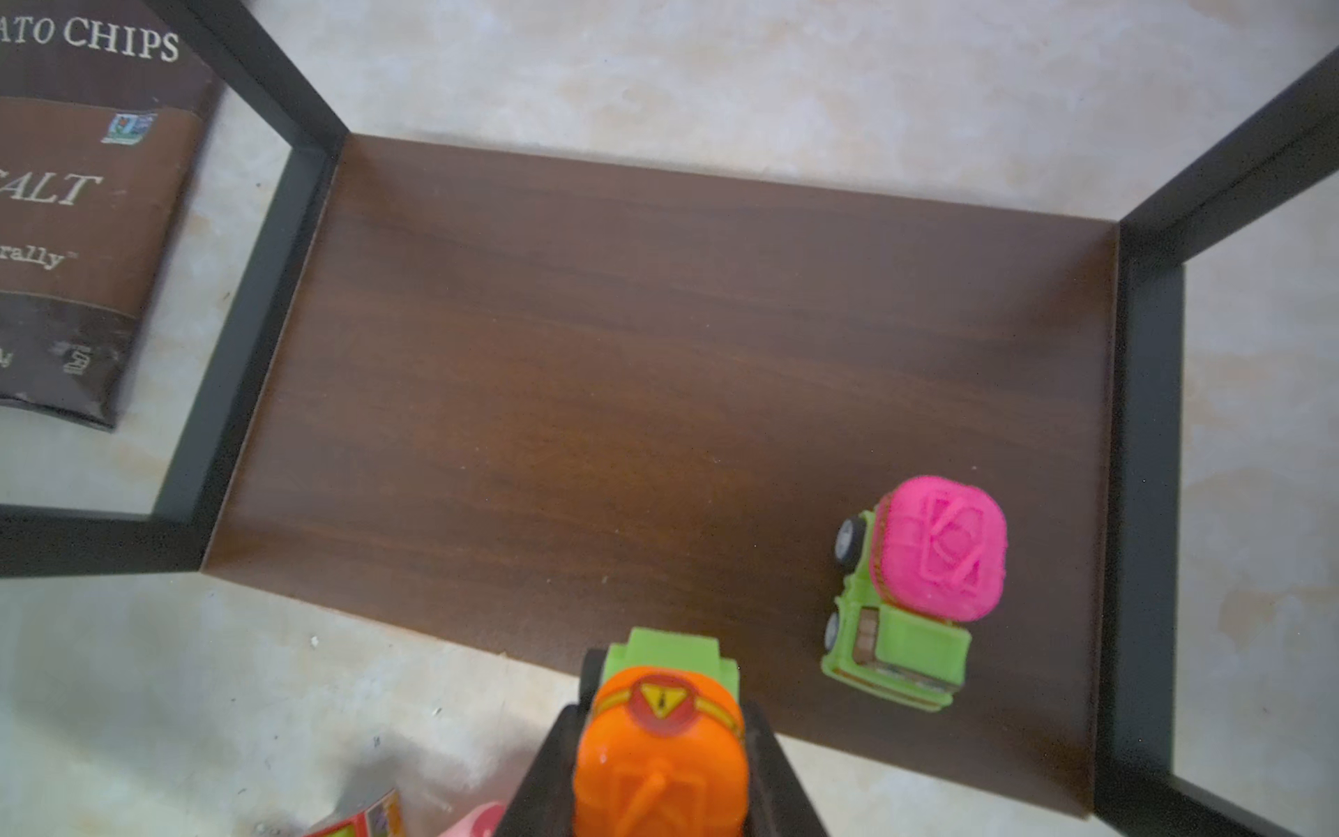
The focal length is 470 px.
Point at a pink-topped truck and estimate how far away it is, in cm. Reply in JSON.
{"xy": [916, 594], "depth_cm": 10.3}
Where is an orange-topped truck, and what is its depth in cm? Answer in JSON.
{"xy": [659, 760], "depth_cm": 6.2}
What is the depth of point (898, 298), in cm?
15.4
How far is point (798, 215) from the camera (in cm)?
16.4
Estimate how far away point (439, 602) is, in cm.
14.6
